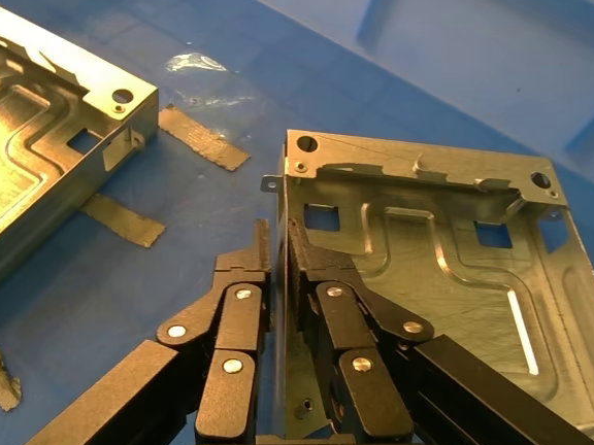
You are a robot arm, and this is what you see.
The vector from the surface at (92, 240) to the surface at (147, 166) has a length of 2.2 inches.
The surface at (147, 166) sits 9.7 inches from the camera.
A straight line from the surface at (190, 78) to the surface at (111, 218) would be 4.8 inches long.
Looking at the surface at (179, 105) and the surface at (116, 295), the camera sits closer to the surface at (116, 295).
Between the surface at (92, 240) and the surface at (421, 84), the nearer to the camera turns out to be the surface at (92, 240).
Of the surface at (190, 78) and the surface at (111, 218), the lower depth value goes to the surface at (111, 218).
